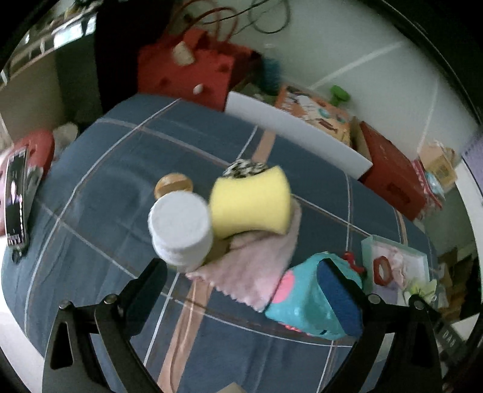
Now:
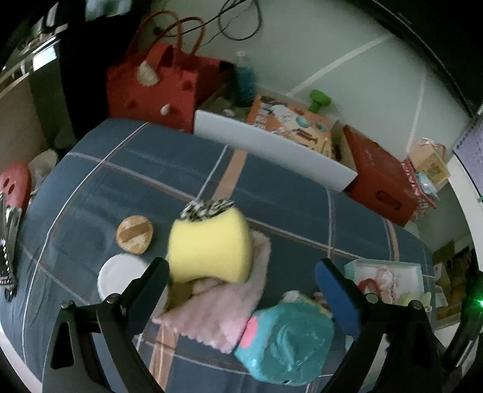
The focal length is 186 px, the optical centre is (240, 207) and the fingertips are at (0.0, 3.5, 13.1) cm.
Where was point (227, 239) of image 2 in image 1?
[273, 192]
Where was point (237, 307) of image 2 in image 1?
[271, 264]
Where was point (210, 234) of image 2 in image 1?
[256, 188]
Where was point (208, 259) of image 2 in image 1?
[254, 211]
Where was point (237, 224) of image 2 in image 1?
[283, 180]
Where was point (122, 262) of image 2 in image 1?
[179, 197]
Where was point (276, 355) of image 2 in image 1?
[318, 301]
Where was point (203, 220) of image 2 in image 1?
[247, 177]
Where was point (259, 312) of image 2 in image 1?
[294, 267]
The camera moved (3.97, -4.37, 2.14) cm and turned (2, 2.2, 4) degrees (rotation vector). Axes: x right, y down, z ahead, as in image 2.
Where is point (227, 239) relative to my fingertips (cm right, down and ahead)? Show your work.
Same point in image 1: (273, 192)
Lens distortion: small
Without the rotation = (273, 192) rotated by (-2, -2.2, -4) degrees = (265, 197)
Shift in y = 197 - 239 = -42 px
Pixels from centre = 197 - 207 = -10 px
Depth = (focal length * move down - pixels from centre * move ahead) / shift = (186 * (-4.37) - (-10) * 2.14) / (-42) = (-812.82 - (-21.4)) / (-42) = -791.42 / (-42) = 18.8 cm
Right of the camera = (x - centre x) * depth / focal length = (227 - 240) * 18.8 / 186 = -1.3 cm
Down from the camera = (y - centre y) * depth / focal length = (239 - 207) * 18.8 / 186 = 3.2 cm
From the fingertips = (right, down, depth) - fingertips = (-1.3, 3.2, 18.8) - (0.0, 3.5, 13.1) = (-1.3, -0.3, 5.7) cm
Between the fingers? no
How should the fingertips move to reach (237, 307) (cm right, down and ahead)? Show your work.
Same point in image 1: (271, 264)
Lens distortion: too large to triangulate
Depth by eye: about 20.0 cm
Right of the camera: about -0.3 cm
Down from the camera: about 11.9 cm
From the fingertips = (right, down, depth) - fingertips = (-0.3, 11.9, 20.0) - (0.0, 3.5, 13.1) = (-0.3, 8.4, 6.9) cm
Between the fingers? no
